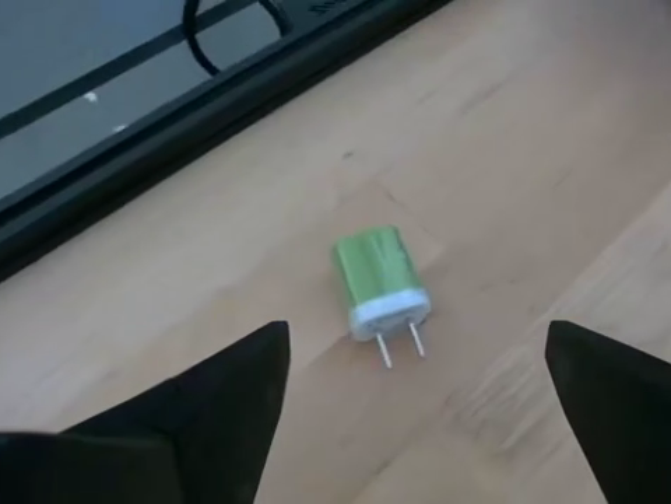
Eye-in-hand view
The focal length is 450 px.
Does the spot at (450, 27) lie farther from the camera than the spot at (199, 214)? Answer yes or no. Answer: yes
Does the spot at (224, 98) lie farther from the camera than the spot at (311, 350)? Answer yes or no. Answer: yes
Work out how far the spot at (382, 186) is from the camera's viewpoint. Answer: roughly 21 cm
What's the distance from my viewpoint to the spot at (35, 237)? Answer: roughly 20 cm
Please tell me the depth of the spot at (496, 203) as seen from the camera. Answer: roughly 20 cm
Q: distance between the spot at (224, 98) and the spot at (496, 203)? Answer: roughly 14 cm
